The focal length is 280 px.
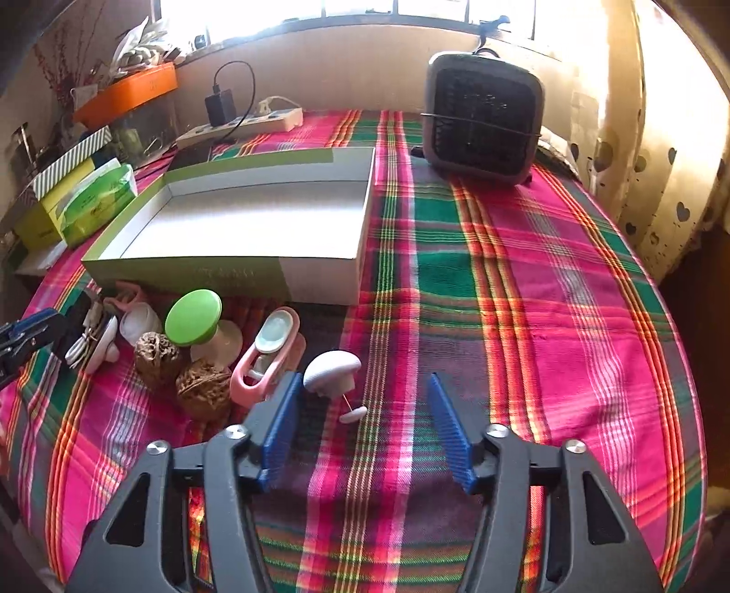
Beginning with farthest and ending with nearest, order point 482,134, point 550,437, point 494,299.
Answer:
1. point 482,134
2. point 494,299
3. point 550,437

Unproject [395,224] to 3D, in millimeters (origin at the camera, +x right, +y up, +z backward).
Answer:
(24, 61, -202)

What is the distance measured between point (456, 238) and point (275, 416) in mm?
167

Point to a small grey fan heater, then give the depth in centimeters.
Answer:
(484, 119), 19.7 centimeters

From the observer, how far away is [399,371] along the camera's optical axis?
0.131m

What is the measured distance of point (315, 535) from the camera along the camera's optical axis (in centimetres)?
8.4

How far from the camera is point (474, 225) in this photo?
0.658ft

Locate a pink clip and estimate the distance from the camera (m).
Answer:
[269, 356], 0.120 m

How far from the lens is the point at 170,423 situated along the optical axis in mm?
110

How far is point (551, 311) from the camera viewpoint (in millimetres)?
149

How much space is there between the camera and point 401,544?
0.267 feet

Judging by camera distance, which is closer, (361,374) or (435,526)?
(435,526)

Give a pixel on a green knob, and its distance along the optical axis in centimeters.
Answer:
(194, 317), 11.5 centimeters

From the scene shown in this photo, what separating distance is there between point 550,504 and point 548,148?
42.0 cm

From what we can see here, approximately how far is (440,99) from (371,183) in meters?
0.123

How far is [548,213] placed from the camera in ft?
0.725

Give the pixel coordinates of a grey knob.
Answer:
(331, 372)

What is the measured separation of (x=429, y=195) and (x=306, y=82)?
45.4cm

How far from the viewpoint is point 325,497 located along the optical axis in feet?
0.303

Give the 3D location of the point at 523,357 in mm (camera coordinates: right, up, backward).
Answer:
(86, -28, -131)

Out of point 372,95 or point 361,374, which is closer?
point 361,374
